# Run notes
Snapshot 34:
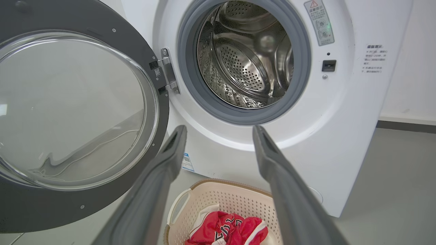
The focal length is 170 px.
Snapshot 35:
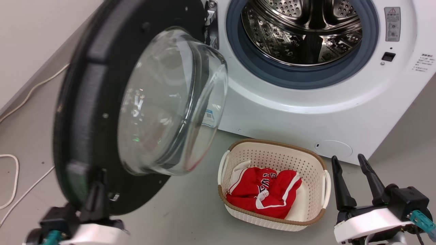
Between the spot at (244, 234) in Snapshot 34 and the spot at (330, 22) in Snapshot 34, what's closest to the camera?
the spot at (330, 22) in Snapshot 34

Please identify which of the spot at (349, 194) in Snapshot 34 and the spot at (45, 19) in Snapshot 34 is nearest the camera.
the spot at (45, 19) in Snapshot 34

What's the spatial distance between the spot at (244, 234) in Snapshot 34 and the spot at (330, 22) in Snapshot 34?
53.5 centimetres

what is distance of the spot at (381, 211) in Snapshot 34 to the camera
50.9 centimetres

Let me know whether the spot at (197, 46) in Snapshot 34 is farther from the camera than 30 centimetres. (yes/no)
yes

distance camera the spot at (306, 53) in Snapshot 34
32.8 centimetres

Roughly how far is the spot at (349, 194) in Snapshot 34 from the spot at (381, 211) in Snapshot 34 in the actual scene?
21.2 centimetres

